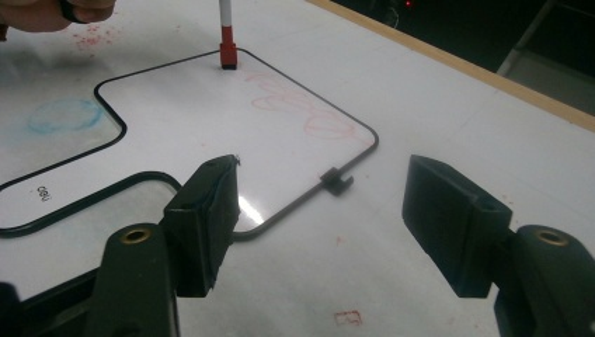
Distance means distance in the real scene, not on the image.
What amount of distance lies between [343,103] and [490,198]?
235mm

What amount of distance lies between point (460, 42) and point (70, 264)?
5.874 ft

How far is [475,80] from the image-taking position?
372 millimetres

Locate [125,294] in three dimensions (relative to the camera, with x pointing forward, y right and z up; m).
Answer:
(0.052, -0.029, -0.022)

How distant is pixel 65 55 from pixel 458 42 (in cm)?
169.5

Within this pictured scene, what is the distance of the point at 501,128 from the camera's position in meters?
0.304

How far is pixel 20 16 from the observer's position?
0.234 m

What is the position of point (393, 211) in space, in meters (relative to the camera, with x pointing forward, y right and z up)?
(0.210, 0.067, -0.030)

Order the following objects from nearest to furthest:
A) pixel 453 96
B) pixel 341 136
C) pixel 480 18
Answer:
1. pixel 341 136
2. pixel 453 96
3. pixel 480 18

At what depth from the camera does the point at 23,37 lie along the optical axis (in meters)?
0.307

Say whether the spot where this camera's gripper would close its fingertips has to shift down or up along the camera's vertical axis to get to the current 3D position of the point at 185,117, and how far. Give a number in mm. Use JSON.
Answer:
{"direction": "up", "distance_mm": 48}

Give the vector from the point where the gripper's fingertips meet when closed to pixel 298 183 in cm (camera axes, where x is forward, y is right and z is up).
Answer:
(10.1, -0.8, -0.4)

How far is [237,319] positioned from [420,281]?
0.342ft

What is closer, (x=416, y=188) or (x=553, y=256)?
(x=553, y=256)

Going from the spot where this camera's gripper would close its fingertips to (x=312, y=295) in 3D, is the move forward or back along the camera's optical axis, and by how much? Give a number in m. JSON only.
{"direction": "forward", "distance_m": 0.049}

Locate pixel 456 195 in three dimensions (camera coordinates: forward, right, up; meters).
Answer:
(0.077, 0.041, -0.007)

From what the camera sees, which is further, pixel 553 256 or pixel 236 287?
pixel 236 287

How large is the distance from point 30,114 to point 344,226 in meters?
0.249

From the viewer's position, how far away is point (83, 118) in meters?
0.235

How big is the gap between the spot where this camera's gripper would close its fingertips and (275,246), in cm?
8.0

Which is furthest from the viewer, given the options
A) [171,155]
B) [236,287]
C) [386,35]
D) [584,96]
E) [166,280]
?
[584,96]

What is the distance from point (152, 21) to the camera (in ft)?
1.218

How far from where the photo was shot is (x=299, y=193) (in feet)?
0.680

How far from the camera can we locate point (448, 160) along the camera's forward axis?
25.7cm

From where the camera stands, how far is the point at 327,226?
19.4 centimetres

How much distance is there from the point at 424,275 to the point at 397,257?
1.8 cm

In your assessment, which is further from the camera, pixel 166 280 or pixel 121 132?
pixel 121 132
